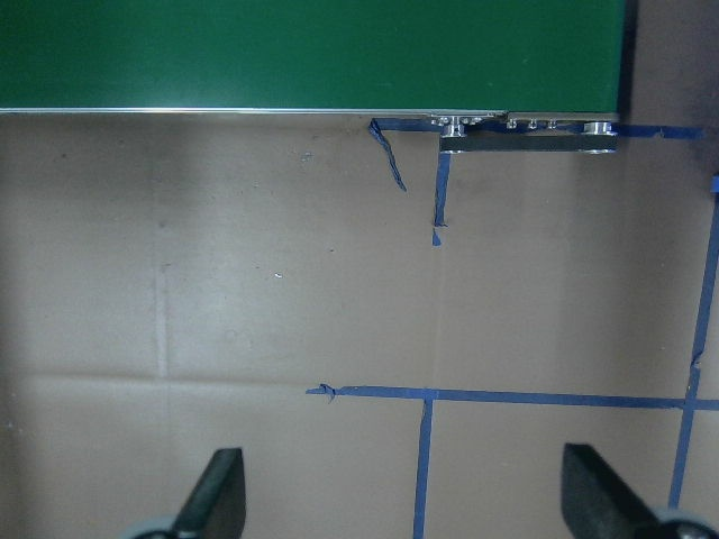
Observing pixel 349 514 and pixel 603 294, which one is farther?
pixel 349 514

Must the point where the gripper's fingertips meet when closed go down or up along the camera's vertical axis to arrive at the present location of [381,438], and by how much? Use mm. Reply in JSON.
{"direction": "down", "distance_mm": 102}

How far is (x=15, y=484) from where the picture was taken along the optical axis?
51.2cm

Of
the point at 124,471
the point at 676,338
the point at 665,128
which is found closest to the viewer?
the point at 665,128

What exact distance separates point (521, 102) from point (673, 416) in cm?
32.8

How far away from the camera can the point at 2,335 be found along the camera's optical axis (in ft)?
1.595

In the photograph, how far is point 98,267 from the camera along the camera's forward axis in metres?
0.473

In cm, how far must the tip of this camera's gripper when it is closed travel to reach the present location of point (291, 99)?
28.6

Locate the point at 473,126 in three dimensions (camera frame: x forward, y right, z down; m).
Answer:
(0.396, 0.085, -0.109)

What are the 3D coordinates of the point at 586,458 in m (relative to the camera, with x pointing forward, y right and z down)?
(0.133, 0.057, 0.048)

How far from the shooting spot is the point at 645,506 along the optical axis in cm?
11.3

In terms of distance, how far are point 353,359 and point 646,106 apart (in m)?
0.333

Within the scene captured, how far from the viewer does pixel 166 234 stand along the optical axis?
1.528 ft

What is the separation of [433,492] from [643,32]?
44.5 centimetres

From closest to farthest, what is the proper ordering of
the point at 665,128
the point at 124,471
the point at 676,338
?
the point at 665,128 → the point at 676,338 → the point at 124,471

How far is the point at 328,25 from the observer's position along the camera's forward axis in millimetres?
366

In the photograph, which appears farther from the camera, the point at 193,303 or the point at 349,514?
the point at 349,514

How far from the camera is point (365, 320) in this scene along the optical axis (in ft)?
1.556

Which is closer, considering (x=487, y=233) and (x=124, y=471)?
(x=487, y=233)

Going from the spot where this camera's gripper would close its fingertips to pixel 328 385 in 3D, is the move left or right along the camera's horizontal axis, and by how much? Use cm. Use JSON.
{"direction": "left", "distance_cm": 4.3}

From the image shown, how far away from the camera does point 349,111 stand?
1.231 feet

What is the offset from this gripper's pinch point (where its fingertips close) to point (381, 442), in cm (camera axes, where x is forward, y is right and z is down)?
(33.3, 0.7, 10.6)

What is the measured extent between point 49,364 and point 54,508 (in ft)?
0.494

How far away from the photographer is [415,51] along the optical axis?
36.7cm

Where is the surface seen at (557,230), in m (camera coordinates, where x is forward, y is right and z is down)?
(0.455, 0.171, -0.034)

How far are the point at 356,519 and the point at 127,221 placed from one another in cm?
35.3

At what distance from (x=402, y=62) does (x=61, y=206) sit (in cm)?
32.4
